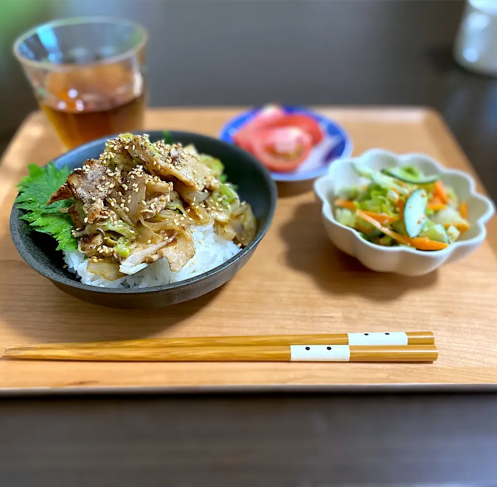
> Is the glass tumbler's width under 8.2 inches?
Yes.
> What's the tomato slice at pixel (281, 147)'s width (inches)? Just the number.
1.8
> How much jaw opening does the wooden chopstick at pixel (236, 353) require (inches)? Just the number.
0.3
> I'm curious how long the small round plate at pixel (317, 155) is. Give it in inches. Just the number.
4.0
> Estimate how far from the lens the black ceramic bowl at pixel (163, 294) is. Give it in inches. Just the number.
13.8
> How far is the tomato slice at pixel (281, 147) from where the picture was taken (inches)? Just the number.
19.4
> Whats the length of the black ceramic bowl at pixel (163, 294)
Give it in inches. Just the number.
5.7
